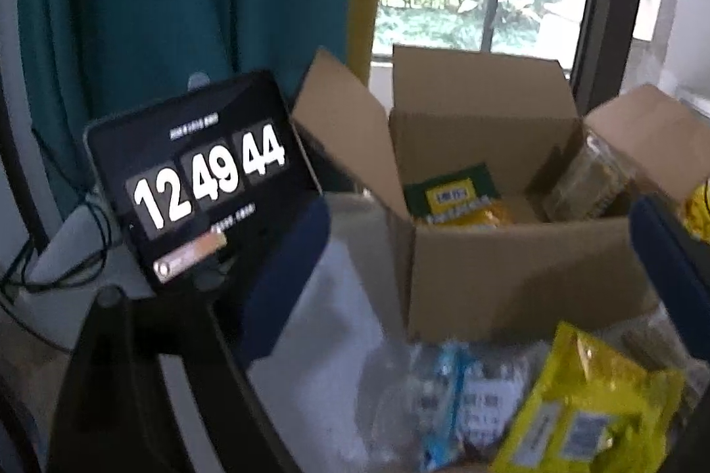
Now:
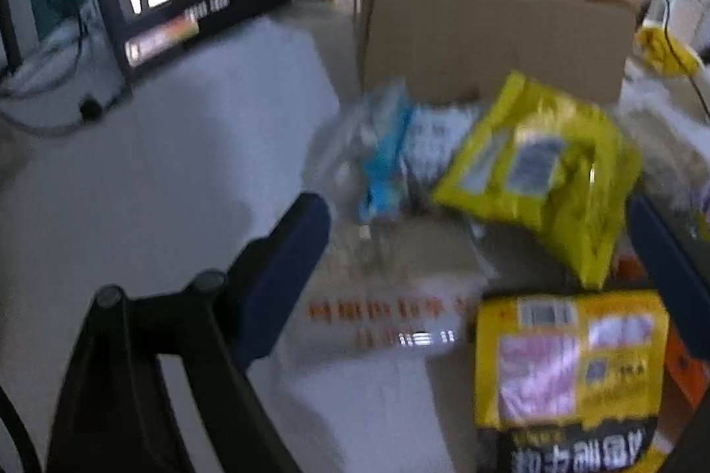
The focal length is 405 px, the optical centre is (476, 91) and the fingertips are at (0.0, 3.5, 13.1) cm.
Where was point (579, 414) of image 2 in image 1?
out of view
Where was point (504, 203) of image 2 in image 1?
[556, 467]
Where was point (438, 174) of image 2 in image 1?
[493, 442]
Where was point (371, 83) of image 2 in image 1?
[417, 331]
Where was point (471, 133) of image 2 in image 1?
[522, 404]
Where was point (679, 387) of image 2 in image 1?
out of view
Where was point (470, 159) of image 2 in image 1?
[523, 434]
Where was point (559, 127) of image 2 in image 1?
[607, 399]
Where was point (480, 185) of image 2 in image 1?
[534, 460]
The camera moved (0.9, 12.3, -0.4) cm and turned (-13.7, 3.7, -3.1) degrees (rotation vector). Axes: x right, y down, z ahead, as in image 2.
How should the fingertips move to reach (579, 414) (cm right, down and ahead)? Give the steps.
Same point in image 1: out of view, so can't triangulate
Estimated depth ≈ 14.6 cm
Right of the camera ≈ 5.0 cm
Down from the camera ≈ 15.8 cm
From the fingertips = (right, down, depth) - fingertips = (5.0, 15.8, 14.6) - (0.0, 3.5, 13.1) = (5.0, 12.3, 1.5) cm
Between the fingers? no
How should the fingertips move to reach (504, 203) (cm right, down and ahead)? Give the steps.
Same point in image 1: (556, 467)
Lens distortion: too large to triangulate
Estimated depth ≈ 21.5 cm
Right of the camera ≈ 1.5 cm
Down from the camera ≈ 6.1 cm
From the fingertips = (right, down, depth) - fingertips = (1.5, 6.1, 21.5) - (0.0, 3.5, 13.1) = (1.5, 2.6, 8.4) cm
Between the fingers? no
